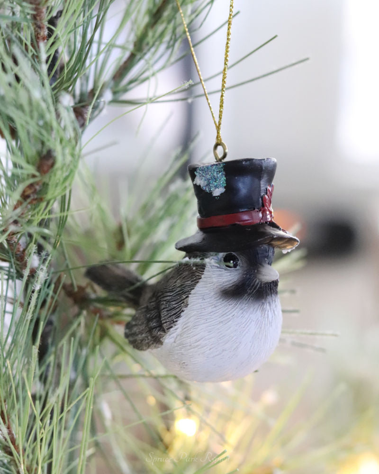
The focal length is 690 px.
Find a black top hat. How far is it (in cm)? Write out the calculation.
Location: (235, 207)
Edge pixels: (232, 250), (238, 159)
Span in pixels = sqrt((238 - 232)^2 + (250 - 159)^2) = 91 px
Real span: about 3.0 cm
Distance from the camera = focal length * real span / span in pixels = 690 * 3.0 / 91 = 22.7 cm
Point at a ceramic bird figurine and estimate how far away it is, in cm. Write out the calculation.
Location: (213, 279)
Edge pixels: (179, 376), (258, 160)
Span in pixels = sqrt((258 - 179)^2 + (376 - 160)^2) = 230 px
Real span: about 7.6 cm
Distance from the camera = focal length * real span / span in pixels = 690 * 7.6 / 230 = 22.8 cm
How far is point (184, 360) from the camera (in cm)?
22.7
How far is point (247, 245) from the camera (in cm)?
22.2
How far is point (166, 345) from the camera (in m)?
0.231
